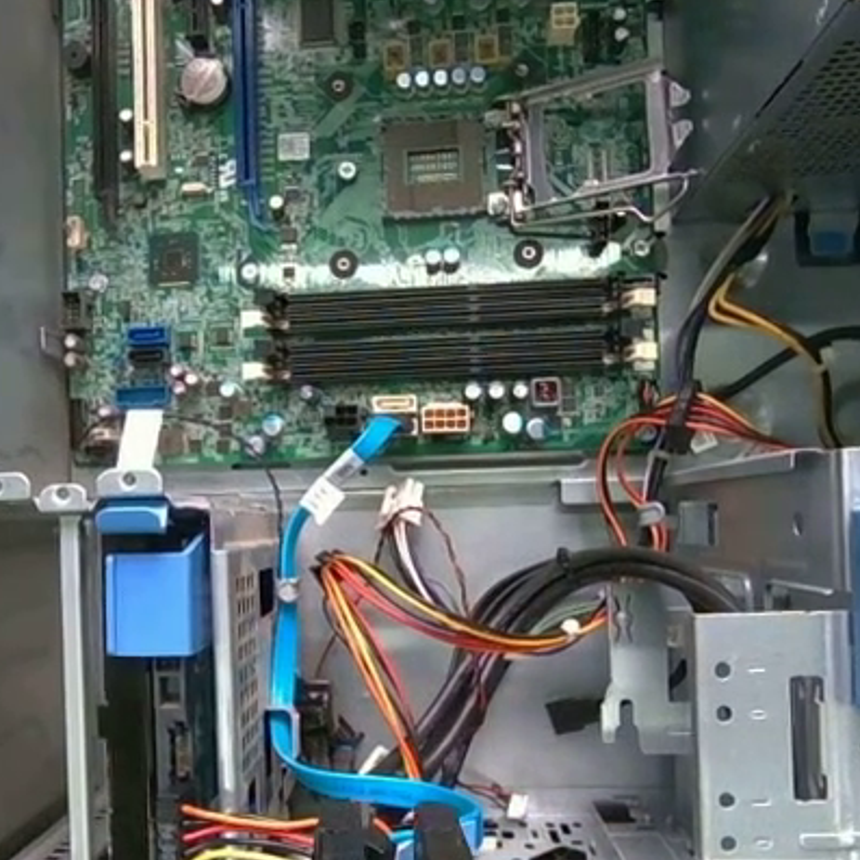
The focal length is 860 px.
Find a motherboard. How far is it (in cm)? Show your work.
Location: (358, 198)
Opposite edges: (66, 223), (650, 223)
Size in the image = 650 − 66 = 584 px
Real size ≈ 24.3 cm
Depth = focal length × real size / size in the image = 860 × 24.3 / 584 = 35.8 cm
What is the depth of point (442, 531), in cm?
36.1
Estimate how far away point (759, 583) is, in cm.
24.9
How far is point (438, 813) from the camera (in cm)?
15.4
